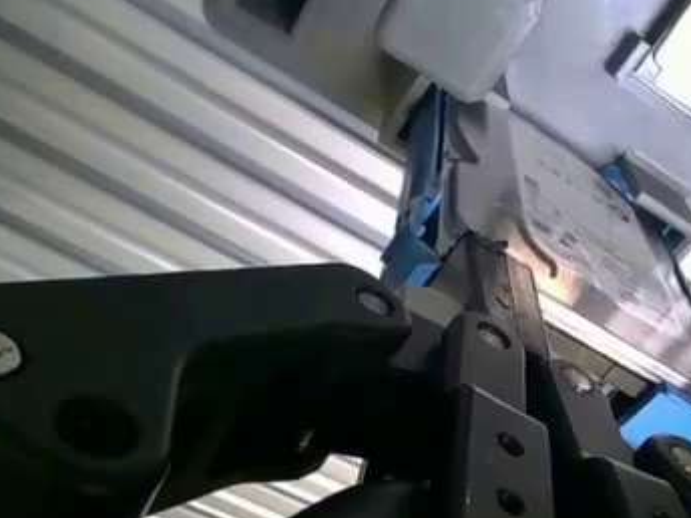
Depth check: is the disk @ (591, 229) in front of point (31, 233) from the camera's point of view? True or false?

true

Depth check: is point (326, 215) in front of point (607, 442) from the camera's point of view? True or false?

false

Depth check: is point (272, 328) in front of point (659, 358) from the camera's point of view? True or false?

true

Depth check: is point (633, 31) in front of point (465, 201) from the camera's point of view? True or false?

false

